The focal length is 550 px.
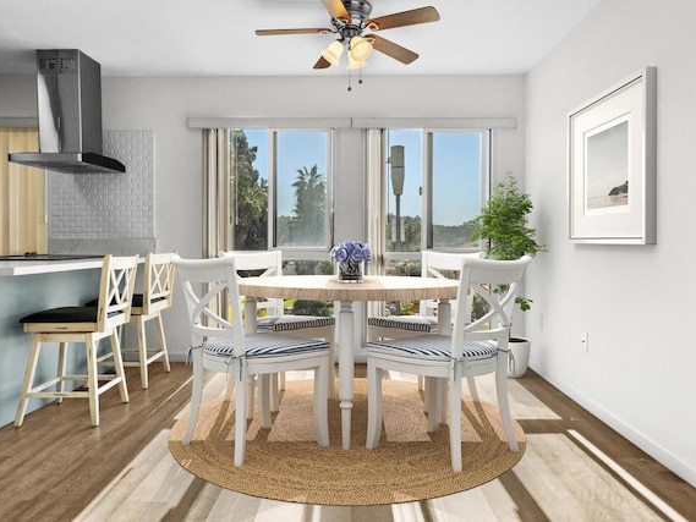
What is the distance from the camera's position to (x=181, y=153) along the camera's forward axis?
4737 millimetres

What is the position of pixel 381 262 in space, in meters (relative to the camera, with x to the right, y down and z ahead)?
(0.28, 0.01, 4.69)

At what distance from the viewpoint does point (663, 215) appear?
2.55 m

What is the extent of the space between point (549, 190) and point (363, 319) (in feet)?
5.98

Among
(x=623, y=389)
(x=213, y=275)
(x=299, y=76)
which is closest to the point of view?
(x=213, y=275)

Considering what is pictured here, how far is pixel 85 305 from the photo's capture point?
154 inches

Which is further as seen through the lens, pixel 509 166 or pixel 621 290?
pixel 509 166

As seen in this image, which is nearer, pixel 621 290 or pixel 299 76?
pixel 621 290

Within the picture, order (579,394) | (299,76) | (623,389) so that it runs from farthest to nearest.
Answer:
(299,76), (579,394), (623,389)

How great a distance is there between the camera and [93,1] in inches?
129

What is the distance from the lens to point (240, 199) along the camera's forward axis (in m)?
4.81

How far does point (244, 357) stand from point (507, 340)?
121cm

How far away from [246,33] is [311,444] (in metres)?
2.74

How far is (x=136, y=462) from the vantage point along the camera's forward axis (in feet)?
8.10

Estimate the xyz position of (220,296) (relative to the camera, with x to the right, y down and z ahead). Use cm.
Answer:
(-110, 31, 475)

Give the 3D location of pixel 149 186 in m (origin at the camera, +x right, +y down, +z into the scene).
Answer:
(-1.70, -0.64, 4.73)

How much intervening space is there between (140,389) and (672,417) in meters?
3.18

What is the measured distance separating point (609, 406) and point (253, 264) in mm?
2308

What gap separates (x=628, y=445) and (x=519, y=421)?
1.82ft

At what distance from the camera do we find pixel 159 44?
3966 millimetres

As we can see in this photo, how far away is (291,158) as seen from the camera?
189 inches

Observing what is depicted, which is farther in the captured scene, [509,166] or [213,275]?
[509,166]

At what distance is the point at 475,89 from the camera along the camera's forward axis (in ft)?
15.4
